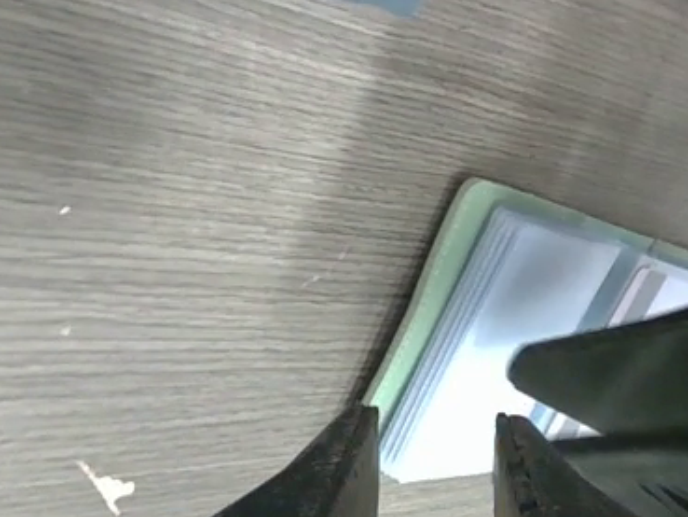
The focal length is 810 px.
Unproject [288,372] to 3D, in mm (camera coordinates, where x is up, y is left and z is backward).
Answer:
(-33, 15, -233)

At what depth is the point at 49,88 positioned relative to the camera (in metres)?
0.170

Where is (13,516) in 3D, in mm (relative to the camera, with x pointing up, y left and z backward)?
(-66, 83, -211)

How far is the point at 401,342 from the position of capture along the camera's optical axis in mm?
242

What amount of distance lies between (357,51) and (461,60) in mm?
32

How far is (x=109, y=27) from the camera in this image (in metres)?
0.170

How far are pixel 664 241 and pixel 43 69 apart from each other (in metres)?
0.221

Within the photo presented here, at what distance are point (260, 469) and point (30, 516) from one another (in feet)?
0.210

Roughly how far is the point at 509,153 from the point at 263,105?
0.080 meters

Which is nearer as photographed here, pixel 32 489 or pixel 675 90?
pixel 32 489

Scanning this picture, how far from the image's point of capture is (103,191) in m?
0.184

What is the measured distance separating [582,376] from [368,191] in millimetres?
85

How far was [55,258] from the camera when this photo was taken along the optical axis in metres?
0.186

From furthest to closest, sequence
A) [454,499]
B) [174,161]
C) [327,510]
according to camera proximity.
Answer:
[454,499], [174,161], [327,510]

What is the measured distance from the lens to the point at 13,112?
16.9 centimetres

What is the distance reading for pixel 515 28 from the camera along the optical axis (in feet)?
0.713

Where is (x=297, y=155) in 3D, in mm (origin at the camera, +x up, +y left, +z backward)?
(25, 11, -204)

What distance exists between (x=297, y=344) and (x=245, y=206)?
4.7cm

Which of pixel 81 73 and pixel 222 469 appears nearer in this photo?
pixel 81 73

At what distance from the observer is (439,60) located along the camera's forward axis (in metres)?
0.210

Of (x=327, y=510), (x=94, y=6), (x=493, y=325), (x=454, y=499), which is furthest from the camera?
(x=454, y=499)

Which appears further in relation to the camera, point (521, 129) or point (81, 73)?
point (521, 129)

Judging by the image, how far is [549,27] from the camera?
0.223 meters
